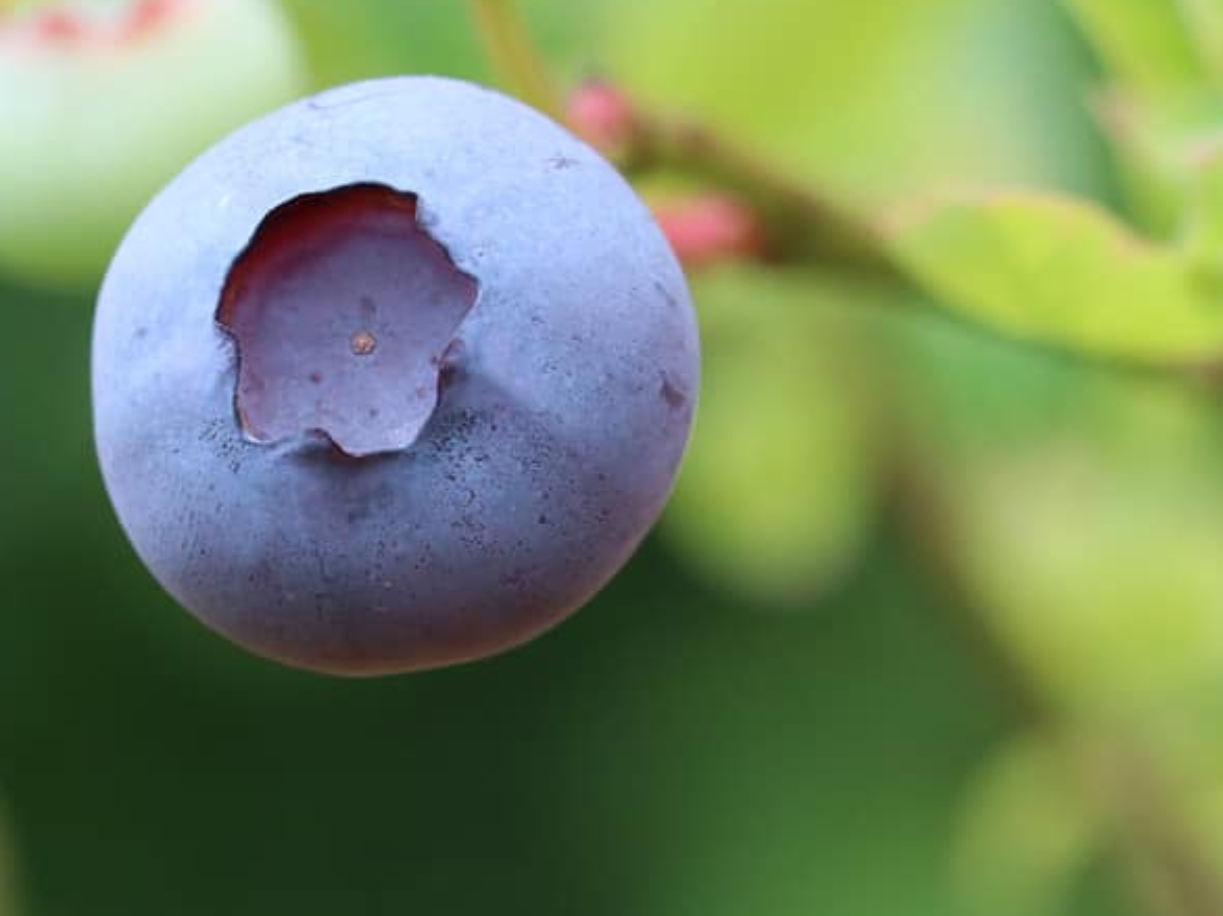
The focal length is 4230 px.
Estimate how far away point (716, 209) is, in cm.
10.3
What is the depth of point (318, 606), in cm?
9.2
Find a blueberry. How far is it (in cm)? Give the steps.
Location: (389, 378)
Opposite edges: (128, 535), (650, 224)
Span in pixels = √((650 - 128)² + (535 - 224)²) = 608 px
Physical span ≈ 1.3 cm
Distance from the camera = focal length · physical span / span in pixels = 4230 · 1.3 / 608 = 9.0 cm
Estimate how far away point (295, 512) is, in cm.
9.2
